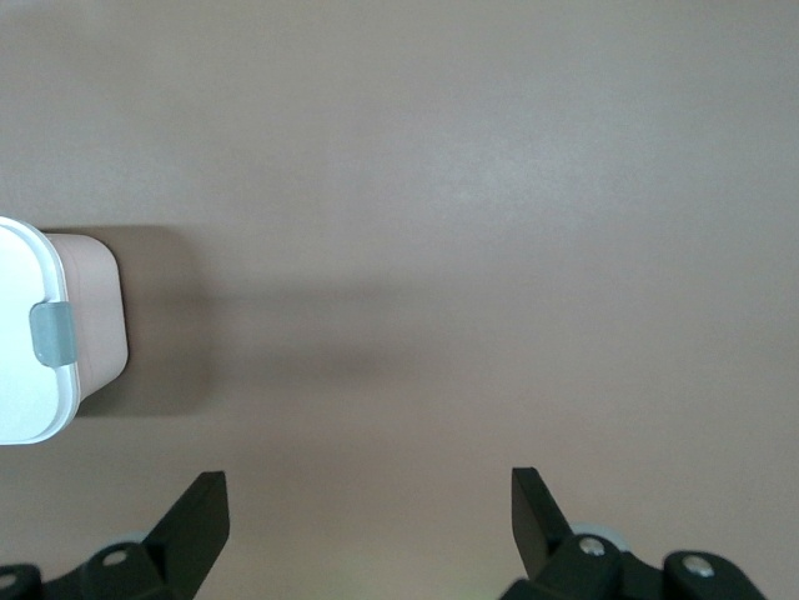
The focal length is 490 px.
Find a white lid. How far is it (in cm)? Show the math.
Location: (40, 388)
Opposite edges: (39, 233), (39, 440)
Apparent size = 440 - 233 = 207 px
True size ≈ 22.0 cm
Depth = focal length * true size / apparent size = 490 * 22.0 / 207 = 52.1 cm
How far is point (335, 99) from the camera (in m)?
0.57
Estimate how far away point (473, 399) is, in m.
0.62
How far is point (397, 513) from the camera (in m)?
0.66
